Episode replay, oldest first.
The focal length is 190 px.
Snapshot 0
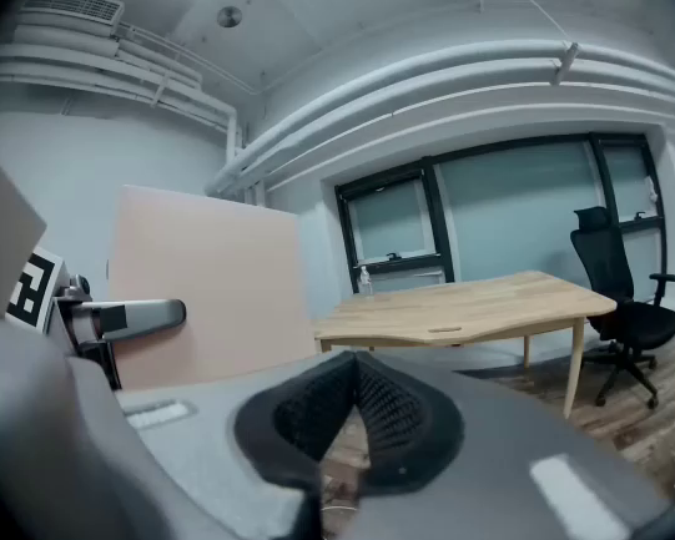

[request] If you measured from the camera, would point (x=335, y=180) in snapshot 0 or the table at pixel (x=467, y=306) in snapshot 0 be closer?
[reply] the table at pixel (x=467, y=306) in snapshot 0
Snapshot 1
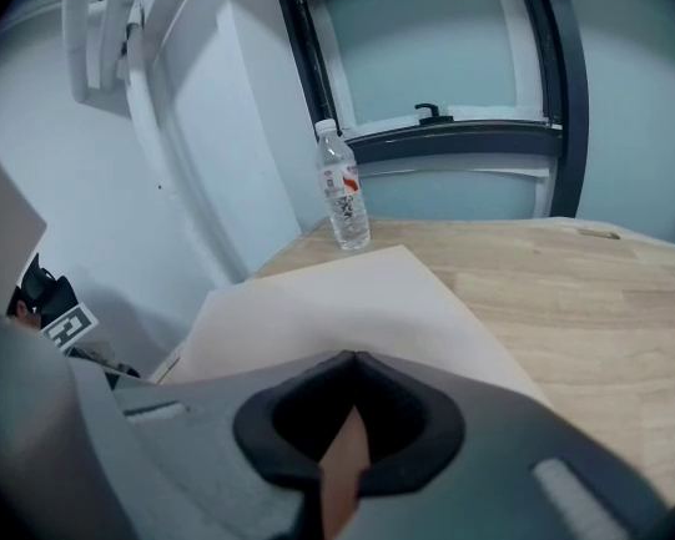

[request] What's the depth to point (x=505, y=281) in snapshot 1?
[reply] Estimated at 0.19 meters.
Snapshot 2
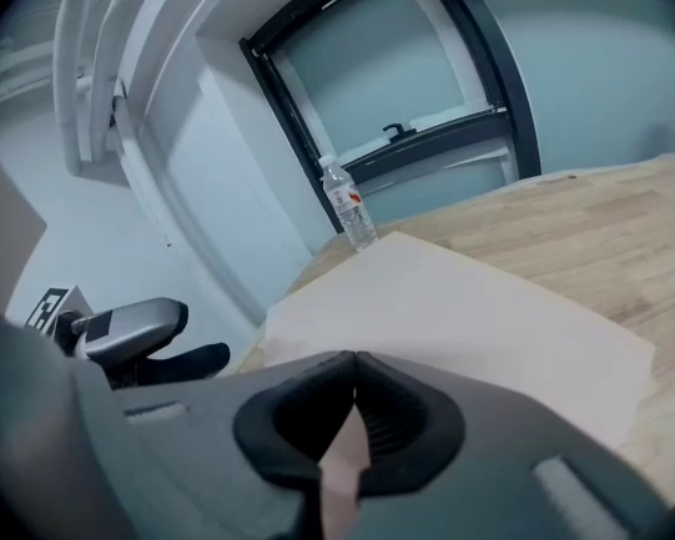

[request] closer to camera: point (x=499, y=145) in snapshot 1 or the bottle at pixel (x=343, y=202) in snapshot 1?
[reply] Going with the bottle at pixel (x=343, y=202) in snapshot 1.
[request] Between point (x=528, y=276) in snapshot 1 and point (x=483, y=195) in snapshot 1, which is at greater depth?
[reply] It's point (x=483, y=195) in snapshot 1.
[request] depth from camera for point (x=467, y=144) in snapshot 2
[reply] Roughly 0.54 meters from the viewpoint.
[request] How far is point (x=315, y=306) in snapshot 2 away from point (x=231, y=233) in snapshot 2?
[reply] They're about 0.98 meters apart.
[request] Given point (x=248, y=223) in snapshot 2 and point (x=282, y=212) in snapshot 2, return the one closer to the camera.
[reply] I'd say point (x=282, y=212) in snapshot 2.
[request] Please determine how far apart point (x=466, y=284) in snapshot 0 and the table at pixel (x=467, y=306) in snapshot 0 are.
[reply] Approximately 0.40 meters.
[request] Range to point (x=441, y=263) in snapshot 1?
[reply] I'd say 0.26 meters.
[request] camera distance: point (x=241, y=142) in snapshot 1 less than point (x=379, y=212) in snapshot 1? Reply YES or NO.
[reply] YES
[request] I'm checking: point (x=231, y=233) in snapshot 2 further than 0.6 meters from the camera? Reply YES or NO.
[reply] YES
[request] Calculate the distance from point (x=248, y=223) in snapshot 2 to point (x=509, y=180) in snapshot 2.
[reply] It's about 1.22 meters.
